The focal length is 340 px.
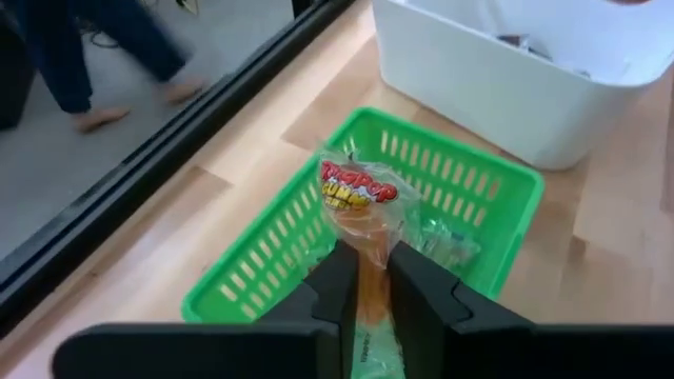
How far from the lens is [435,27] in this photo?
224 millimetres

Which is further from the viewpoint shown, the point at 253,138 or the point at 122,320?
the point at 253,138

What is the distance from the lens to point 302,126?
11.23 inches

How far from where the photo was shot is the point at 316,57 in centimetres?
34.0

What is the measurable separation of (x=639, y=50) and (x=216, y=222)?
327 mm

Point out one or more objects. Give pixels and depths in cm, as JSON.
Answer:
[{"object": "lollipop", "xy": [358, 200], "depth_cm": 9.7}, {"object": "green basket", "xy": [264, 276], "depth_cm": 18.4}, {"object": "white bin", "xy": [495, 88], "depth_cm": 22.1}]

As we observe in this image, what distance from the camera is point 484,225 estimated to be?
0.203m

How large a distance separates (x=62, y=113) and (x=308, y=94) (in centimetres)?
198.0

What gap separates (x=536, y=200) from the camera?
0.163 m

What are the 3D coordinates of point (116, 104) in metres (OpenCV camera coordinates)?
(-1.133, -0.446, 1.712)

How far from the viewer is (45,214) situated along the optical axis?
134.4cm

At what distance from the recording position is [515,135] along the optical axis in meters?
0.234

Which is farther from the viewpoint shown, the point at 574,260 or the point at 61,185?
the point at 61,185

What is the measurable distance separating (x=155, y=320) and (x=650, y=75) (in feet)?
1.017

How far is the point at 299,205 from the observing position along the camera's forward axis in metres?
0.190

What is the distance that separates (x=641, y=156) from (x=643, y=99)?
0.218 ft

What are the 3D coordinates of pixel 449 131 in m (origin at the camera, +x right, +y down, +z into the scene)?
(0.087, -0.049, 0.270)

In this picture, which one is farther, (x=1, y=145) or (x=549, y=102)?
(x=1, y=145)
